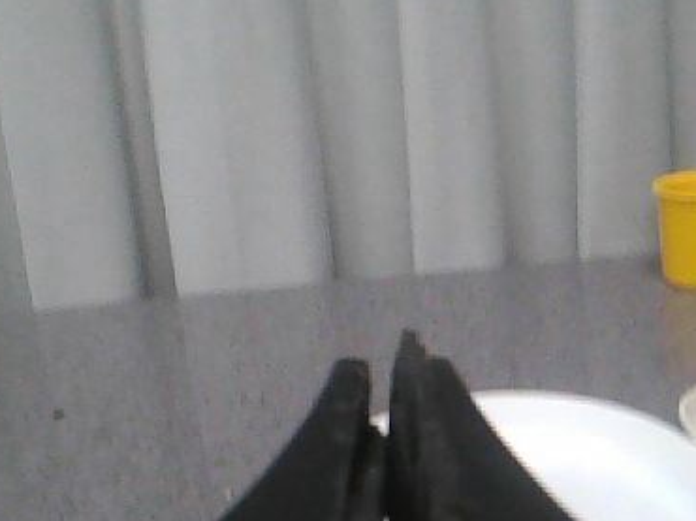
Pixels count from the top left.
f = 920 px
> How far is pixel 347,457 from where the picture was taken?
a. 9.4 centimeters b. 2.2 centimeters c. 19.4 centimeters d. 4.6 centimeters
a
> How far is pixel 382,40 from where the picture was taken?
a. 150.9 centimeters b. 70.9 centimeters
b
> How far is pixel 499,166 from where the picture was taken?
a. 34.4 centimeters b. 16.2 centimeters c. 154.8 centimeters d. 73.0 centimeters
d
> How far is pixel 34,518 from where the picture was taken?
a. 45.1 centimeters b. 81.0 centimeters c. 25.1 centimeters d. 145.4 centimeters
a
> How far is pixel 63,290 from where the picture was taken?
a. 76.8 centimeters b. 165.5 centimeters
a
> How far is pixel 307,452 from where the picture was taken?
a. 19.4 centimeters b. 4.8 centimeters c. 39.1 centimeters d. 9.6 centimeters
d
